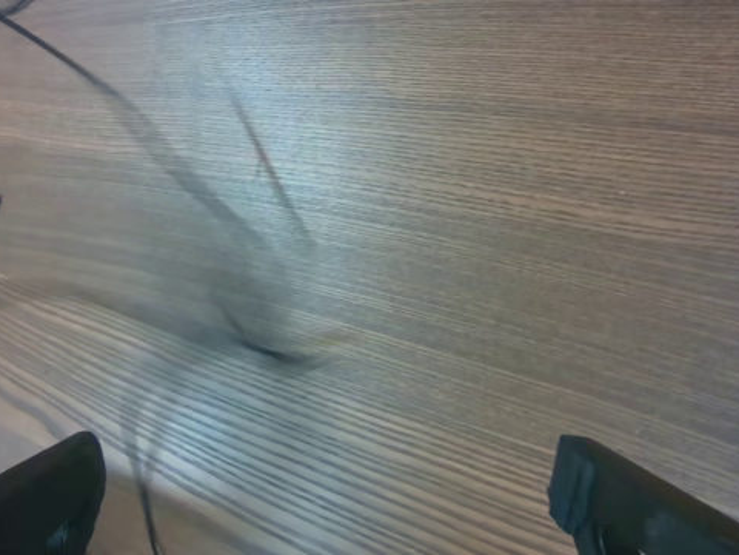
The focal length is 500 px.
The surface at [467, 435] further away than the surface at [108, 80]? no
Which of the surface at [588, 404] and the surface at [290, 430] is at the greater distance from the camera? surface at [290, 430]
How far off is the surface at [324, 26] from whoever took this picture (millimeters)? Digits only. 305
